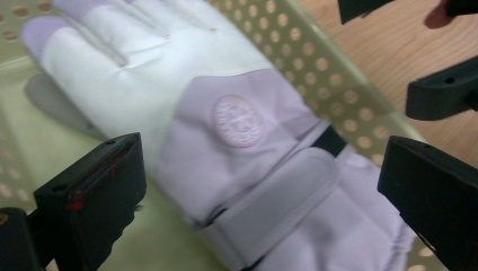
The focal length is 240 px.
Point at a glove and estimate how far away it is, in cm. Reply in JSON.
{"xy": [150, 61], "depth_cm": 12.9}
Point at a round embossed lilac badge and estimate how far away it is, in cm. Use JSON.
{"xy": [238, 120], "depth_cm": 12.9}
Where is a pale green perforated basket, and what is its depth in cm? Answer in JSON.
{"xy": [158, 245], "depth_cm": 15.8}
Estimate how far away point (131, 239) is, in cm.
15.6
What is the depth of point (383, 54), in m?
0.300
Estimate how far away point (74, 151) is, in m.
0.172
